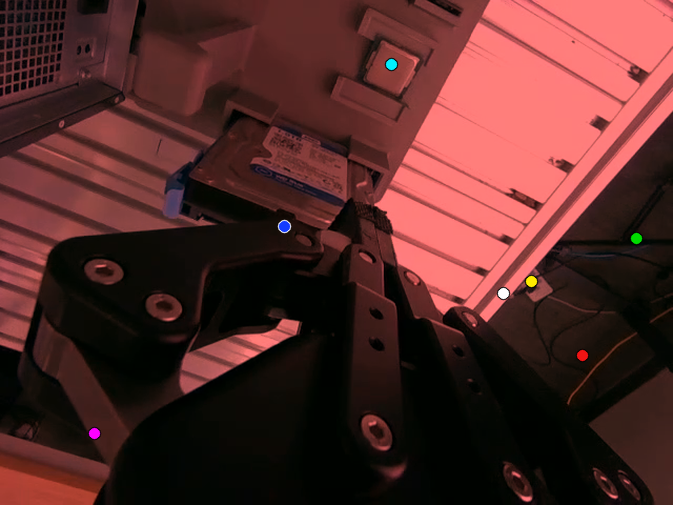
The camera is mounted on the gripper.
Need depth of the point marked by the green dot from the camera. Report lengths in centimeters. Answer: 127.5 cm.
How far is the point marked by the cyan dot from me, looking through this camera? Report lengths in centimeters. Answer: 29.7 cm.
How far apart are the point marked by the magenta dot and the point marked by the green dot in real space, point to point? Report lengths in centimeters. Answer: 155.3 cm.
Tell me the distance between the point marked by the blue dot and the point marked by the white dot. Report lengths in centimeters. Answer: 35.7 cm.
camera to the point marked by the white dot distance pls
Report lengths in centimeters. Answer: 41.8 cm.
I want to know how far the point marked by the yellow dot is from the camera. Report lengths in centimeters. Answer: 137.9 cm.
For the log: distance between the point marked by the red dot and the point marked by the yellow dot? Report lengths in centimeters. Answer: 43.3 cm.
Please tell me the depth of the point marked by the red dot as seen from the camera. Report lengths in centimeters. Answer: 154.8 cm.
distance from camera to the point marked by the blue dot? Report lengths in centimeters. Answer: 11.4 cm.
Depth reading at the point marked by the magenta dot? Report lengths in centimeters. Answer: 6.8 cm.
